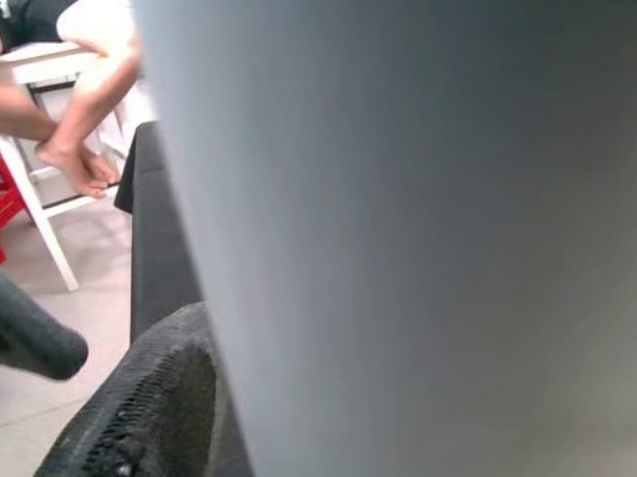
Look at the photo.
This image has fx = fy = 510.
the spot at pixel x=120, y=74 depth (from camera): 40.0 inches.
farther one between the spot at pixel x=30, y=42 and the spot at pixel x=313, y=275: The spot at pixel x=30, y=42.
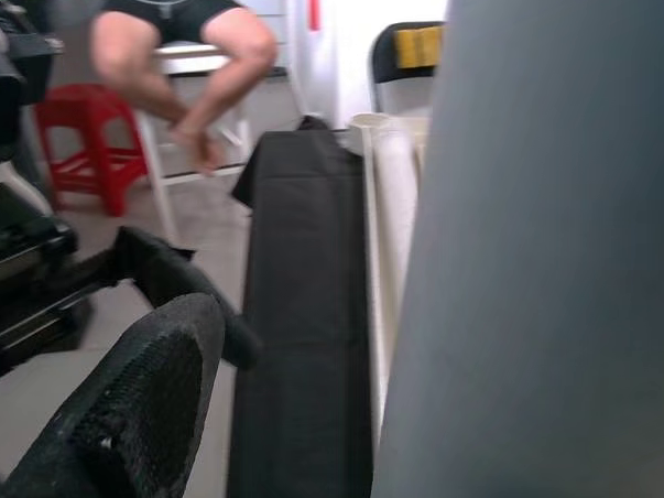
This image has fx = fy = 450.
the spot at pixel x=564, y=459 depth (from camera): 2.6 inches.
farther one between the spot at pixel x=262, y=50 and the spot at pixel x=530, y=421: The spot at pixel x=262, y=50.
